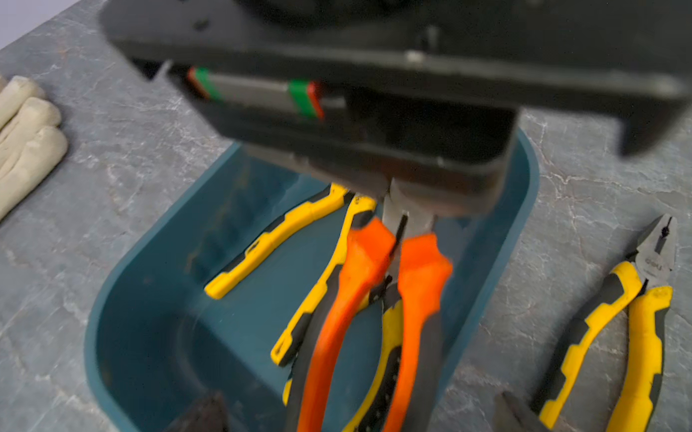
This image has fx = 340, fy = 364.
Input: Which one is more distant from the lens: the surface at (176, 296) or the orange-and-black pliers at (415, 328)?
1) the orange-and-black pliers at (415, 328)
2) the surface at (176, 296)
Output: 2
Input: Not the pixel distance, the real one: how far is the orange-and-black pliers at (415, 328) from the surface at (104, 120)?
1) 33.8 centimeters
2) 127.6 centimeters
3) 247.9 centimeters
4) 65.7 centimeters
Output: 1
Input: Compute the norm of the vector from the surface at (232, 429) to the surface at (68, 207).
1) 38.3 centimeters
2) 21.4 centimeters
Output: 2
Input: Is the surface at (276, 301) more in the foreground than the surface at (68, 207)?
1) Yes
2) No
Output: 1
Input: What's the 3D distance the surface at (176, 296) to the surface at (677, 214)?
1) 69.8 centimeters
2) 36.2 centimeters
Output: 2
Input: Between the surface at (104, 120) and the surface at (0, 252), which is nearer the lens?
1) the surface at (104, 120)
2) the surface at (0, 252)
Output: 2
Input: How much more distant from the viewpoint is the surface at (677, 214) than the surface at (232, 429)?
1) 5.4 centimeters
2) 2.3 centimeters
3) 1.5 centimeters
4) 3.5 centimeters
Output: 1
